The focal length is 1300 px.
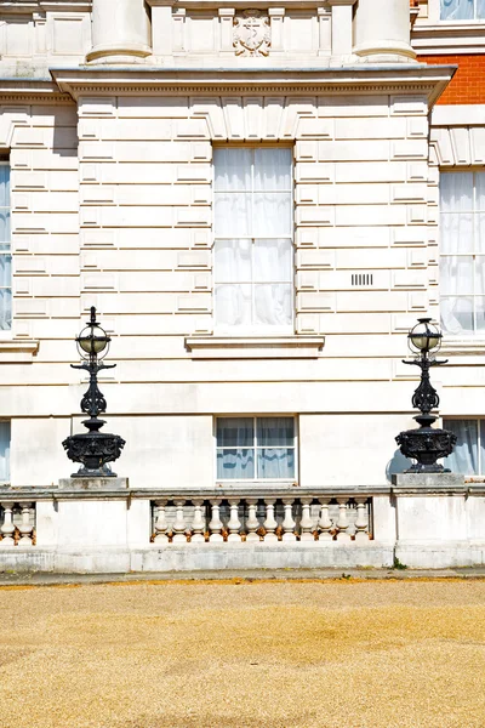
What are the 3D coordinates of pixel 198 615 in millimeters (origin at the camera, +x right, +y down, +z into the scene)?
(-442, 2512, 13031)

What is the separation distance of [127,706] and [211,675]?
3.49 feet

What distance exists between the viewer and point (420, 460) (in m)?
17.5

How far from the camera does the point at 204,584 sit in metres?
15.3

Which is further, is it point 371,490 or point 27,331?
point 27,331

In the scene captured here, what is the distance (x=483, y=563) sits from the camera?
54.3ft

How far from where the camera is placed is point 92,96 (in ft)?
70.7

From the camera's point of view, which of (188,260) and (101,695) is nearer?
(101,695)

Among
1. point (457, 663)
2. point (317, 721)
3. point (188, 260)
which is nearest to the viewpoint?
point (317, 721)

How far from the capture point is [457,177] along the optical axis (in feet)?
74.7

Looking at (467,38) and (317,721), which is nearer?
(317,721)

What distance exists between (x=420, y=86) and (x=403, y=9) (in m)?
1.34

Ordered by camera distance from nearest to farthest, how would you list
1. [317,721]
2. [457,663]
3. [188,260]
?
[317,721], [457,663], [188,260]

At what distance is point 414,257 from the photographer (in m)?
21.7

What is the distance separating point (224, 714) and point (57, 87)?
14.9m

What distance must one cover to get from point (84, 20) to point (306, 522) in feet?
33.9

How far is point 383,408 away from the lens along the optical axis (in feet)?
70.0

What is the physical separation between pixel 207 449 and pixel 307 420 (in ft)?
5.59

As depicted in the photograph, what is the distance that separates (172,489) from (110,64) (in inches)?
328

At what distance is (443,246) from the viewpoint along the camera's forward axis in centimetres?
2273

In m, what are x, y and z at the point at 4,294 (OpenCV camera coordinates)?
(-4.09, -1.20, 22.41)

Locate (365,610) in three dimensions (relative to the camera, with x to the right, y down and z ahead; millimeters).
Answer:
(1244, 2494, 13188)

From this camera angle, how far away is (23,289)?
2205 centimetres
